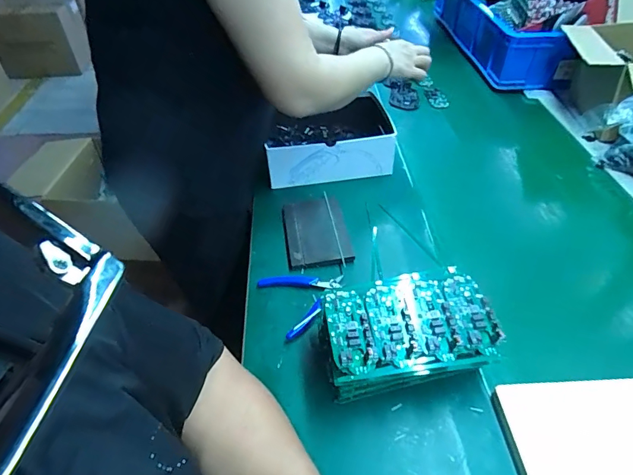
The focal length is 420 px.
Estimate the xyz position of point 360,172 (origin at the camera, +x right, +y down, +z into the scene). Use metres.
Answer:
(0.081, -0.120, 0.773)

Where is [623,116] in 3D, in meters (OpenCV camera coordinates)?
(0.574, -0.227, 0.782)

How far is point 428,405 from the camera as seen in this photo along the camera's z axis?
48.6cm

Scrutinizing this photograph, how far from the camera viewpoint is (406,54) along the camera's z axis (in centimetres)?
72.3

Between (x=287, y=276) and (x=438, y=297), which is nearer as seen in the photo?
(x=438, y=297)

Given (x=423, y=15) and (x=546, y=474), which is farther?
(x=423, y=15)

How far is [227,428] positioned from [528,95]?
105.9 cm

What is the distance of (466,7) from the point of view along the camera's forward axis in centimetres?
118.4

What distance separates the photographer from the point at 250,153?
75.8 cm

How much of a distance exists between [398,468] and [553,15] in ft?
3.609

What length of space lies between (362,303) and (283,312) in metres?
0.139

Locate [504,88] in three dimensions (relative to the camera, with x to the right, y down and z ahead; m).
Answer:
(0.489, -0.388, 1.087)

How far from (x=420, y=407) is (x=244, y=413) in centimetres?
20.5

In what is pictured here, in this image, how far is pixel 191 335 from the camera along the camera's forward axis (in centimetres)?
41.7

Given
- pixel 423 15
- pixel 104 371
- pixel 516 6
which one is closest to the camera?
pixel 104 371

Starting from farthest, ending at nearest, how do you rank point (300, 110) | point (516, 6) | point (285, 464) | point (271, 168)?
point (516, 6) → point (271, 168) → point (300, 110) → point (285, 464)

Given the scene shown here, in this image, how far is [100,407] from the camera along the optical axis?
24.4 cm

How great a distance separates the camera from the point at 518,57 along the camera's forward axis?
1072 millimetres

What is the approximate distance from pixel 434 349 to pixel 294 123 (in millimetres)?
556

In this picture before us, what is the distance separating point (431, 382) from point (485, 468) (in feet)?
0.330

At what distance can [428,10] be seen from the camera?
1.369m

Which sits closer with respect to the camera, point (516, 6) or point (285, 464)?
point (285, 464)

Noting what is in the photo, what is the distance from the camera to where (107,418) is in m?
0.245
